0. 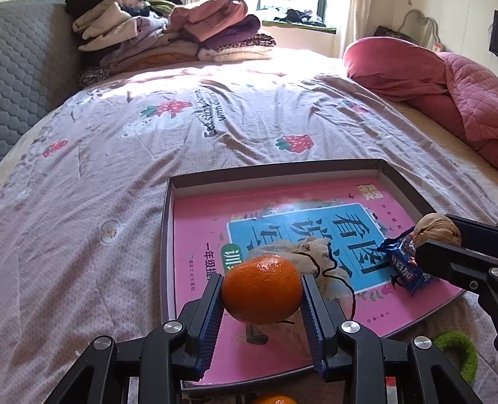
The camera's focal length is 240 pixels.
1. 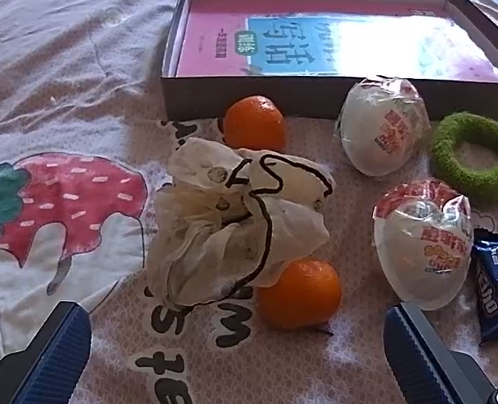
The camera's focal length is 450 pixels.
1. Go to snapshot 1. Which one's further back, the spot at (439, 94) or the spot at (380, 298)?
The spot at (439, 94)
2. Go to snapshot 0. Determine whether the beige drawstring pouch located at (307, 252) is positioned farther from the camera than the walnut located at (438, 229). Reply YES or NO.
YES
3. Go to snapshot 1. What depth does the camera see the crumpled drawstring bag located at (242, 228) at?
~187 mm
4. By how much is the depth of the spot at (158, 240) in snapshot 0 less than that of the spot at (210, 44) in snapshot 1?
139 mm
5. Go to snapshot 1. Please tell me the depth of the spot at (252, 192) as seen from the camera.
~195 mm
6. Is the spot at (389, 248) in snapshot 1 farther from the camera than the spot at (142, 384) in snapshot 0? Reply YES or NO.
YES
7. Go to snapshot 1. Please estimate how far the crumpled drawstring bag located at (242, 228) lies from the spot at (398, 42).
~295 mm
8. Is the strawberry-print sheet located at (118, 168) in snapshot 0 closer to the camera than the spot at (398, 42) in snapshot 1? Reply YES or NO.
YES
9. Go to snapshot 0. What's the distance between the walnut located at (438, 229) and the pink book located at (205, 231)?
~211 mm
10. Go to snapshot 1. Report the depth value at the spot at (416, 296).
~189 mm
